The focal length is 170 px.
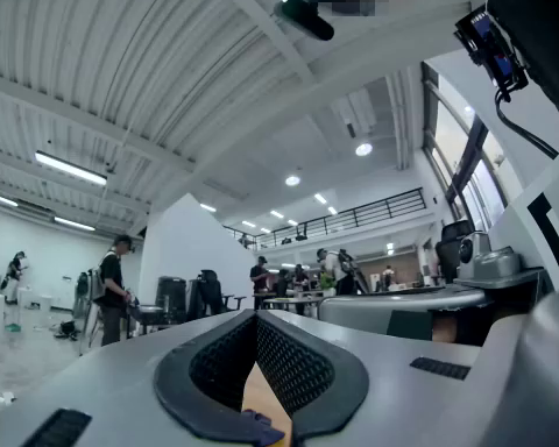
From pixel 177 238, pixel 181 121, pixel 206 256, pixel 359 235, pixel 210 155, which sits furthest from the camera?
pixel 359 235

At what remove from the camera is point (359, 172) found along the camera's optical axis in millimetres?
6045

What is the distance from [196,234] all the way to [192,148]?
8.728 ft

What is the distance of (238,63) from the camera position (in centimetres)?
121.8

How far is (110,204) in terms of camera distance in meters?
2.944

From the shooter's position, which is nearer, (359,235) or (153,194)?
(153,194)

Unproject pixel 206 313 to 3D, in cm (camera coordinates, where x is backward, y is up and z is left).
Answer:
(-217.4, -128.2, 99.0)

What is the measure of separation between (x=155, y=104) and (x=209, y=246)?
145.99 inches

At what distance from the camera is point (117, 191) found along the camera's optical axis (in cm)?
262.7

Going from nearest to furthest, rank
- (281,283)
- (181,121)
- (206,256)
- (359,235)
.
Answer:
(181,121) < (281,283) < (206,256) < (359,235)

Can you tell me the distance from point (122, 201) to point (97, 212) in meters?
1.492

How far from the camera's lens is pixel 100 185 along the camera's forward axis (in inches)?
93.64

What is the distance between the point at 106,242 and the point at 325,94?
6.031 meters

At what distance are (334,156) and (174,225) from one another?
207.22 inches

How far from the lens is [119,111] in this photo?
1282 millimetres

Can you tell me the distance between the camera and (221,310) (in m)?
2.201

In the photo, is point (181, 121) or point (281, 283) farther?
point (281, 283)

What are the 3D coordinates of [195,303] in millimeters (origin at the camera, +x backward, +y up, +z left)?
(-3269, -1714, 1747)

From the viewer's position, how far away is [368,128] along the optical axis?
15.105 ft

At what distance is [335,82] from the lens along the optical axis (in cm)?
129.4

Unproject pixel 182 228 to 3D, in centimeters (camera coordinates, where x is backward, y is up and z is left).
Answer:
(-380.4, -12.7, 230.8)

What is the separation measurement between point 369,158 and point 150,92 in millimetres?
6440

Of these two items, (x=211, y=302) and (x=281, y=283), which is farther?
(x=281, y=283)
